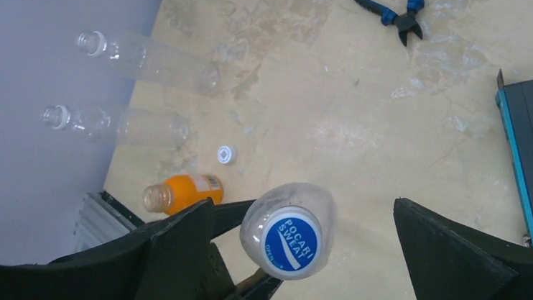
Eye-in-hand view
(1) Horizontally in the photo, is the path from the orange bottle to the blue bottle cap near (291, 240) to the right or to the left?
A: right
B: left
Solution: A
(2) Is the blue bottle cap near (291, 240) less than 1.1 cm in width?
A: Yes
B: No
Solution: B
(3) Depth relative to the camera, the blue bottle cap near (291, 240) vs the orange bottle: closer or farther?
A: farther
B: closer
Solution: B
